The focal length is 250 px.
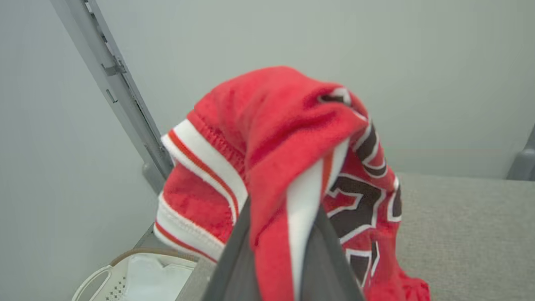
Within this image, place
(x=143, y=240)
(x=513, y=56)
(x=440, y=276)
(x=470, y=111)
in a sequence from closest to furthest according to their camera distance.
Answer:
(x=440, y=276)
(x=513, y=56)
(x=470, y=111)
(x=143, y=240)

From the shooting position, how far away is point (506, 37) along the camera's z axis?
1.284 ft

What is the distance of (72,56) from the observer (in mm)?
533

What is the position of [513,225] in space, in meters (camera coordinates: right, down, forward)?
(0.256, 0.078, 0.237)

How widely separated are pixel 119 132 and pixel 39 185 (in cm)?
21.3

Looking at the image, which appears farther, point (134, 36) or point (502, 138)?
point (134, 36)

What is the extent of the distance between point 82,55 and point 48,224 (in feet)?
1.214

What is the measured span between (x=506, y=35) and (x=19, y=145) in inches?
34.75

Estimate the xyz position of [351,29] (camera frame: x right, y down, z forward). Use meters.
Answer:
(0.161, -0.231, 0.467)

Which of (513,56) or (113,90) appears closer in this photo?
(513,56)

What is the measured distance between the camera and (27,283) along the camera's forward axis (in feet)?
1.471

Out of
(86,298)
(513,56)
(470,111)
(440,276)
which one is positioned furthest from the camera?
(86,298)

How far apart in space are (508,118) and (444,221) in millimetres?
371

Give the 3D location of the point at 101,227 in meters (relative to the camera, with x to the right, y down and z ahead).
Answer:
(-0.398, 0.187, 0.592)

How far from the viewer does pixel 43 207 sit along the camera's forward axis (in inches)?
18.87

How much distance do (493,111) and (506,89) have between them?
0.046 m

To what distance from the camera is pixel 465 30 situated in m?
0.407

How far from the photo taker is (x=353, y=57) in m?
0.493

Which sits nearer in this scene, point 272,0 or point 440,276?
point 440,276

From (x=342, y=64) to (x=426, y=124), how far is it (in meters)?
0.223

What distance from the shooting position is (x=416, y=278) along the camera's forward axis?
0.210 meters

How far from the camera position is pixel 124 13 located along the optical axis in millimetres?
595

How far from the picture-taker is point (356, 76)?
512 millimetres
